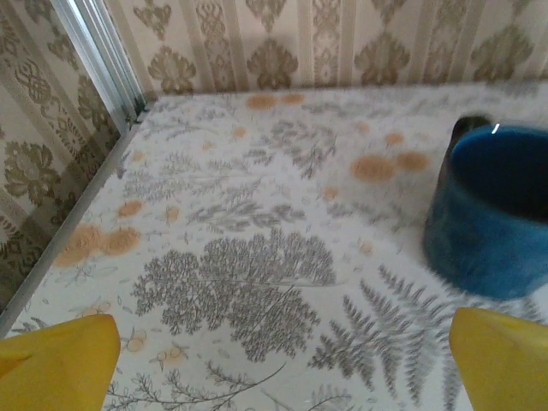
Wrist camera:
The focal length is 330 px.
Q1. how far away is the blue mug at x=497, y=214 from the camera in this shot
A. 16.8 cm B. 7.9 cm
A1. A

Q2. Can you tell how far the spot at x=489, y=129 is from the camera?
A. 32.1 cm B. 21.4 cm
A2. B

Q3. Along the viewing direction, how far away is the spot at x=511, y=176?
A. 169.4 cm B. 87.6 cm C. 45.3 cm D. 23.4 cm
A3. D

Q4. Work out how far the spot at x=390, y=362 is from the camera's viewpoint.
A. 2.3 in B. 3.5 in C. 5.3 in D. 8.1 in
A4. D

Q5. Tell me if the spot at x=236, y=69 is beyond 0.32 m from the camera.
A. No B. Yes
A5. B

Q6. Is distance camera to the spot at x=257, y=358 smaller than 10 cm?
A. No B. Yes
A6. A

